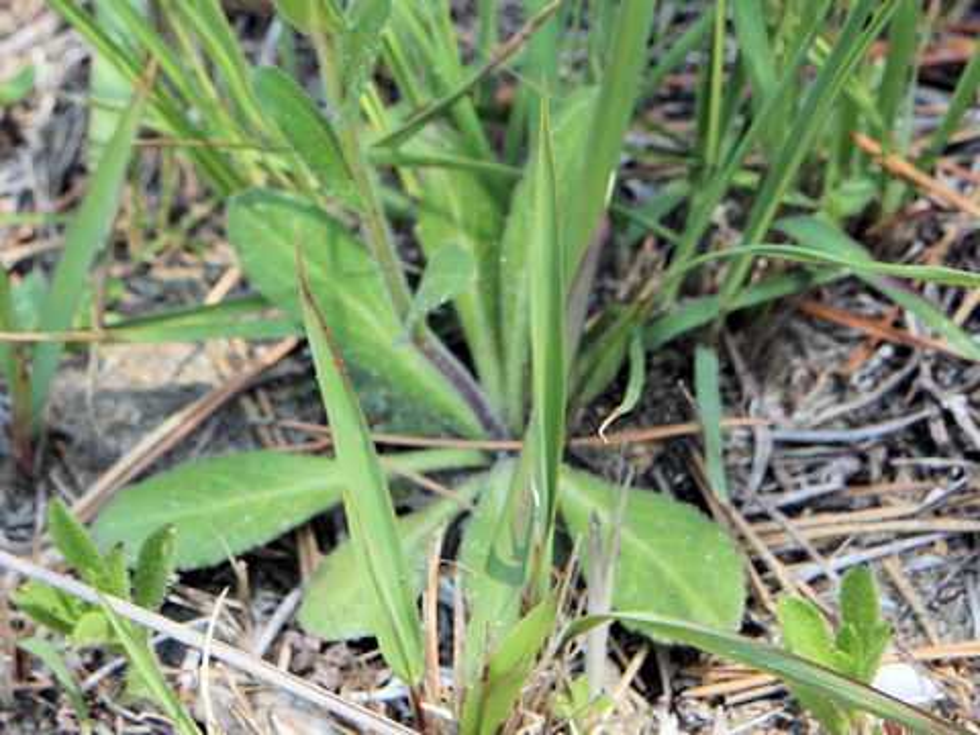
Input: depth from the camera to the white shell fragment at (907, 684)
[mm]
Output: That's 270 millimetres.
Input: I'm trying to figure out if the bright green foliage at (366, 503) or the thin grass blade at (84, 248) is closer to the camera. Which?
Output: The bright green foliage sits closer.
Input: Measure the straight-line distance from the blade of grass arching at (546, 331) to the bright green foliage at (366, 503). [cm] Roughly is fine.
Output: It's about 4 centimetres.
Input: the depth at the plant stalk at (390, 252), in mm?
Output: I'd estimate 295 millimetres.
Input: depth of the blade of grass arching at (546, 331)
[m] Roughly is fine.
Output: Close to 0.25 metres.
